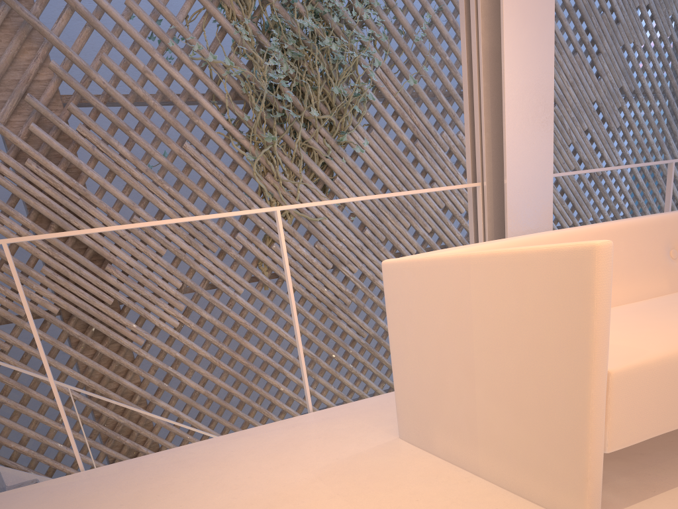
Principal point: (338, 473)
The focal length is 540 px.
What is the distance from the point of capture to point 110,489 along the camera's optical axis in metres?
1.10

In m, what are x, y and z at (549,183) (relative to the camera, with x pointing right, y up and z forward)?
(0.54, 0.74, 1.40)

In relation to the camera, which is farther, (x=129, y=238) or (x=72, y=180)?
(x=129, y=238)

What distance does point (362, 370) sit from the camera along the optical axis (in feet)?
10.5

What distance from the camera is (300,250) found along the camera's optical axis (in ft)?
9.03

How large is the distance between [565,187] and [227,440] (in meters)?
3.35

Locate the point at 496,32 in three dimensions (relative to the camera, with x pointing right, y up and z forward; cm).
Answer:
(38, 106, 131)

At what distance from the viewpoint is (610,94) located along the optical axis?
3.53m

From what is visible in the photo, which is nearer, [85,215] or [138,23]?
[85,215]

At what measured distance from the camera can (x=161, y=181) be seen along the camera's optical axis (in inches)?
92.6

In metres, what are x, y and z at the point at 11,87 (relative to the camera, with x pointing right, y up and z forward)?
(-1.26, 1.48, 2.09)

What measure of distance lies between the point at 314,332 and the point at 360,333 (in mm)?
269

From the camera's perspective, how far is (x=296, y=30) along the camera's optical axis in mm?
2468

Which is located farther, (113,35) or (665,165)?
(665,165)

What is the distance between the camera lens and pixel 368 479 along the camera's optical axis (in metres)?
0.96

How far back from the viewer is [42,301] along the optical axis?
2.25 m

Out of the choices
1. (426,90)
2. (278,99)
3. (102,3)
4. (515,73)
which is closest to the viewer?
(515,73)

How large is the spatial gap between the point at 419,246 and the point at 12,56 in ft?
6.56

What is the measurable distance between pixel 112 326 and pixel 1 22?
112 cm

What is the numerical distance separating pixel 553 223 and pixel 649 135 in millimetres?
1000

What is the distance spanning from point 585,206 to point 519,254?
3.63 m

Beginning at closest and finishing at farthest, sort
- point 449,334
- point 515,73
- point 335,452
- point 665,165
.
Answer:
1. point 449,334
2. point 335,452
3. point 515,73
4. point 665,165

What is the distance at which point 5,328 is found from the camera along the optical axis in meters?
3.53
